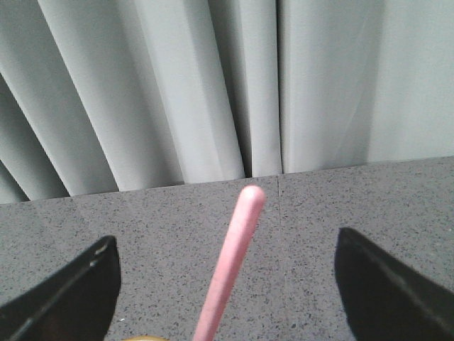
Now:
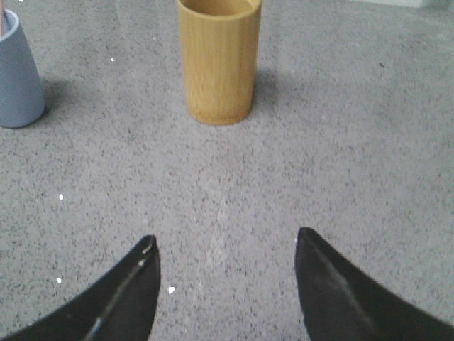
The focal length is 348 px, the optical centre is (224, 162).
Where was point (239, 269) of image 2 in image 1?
out of view
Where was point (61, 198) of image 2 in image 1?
out of view
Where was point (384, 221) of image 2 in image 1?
out of view
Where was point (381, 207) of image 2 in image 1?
out of view
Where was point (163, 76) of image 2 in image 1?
out of view
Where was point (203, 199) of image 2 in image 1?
out of view
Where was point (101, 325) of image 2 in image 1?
on the gripper
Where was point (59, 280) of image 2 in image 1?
out of view
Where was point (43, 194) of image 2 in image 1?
out of view
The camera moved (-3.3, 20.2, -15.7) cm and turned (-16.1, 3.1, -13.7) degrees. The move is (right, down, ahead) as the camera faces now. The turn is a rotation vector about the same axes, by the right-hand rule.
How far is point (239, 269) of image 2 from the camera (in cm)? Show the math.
Match in image 1: out of view, so can't triangulate
Estimated depth ≈ 28.5 cm
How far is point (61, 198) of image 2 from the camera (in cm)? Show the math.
Match in image 1: out of view, so can't triangulate
Estimated depth ≈ 32.5 cm
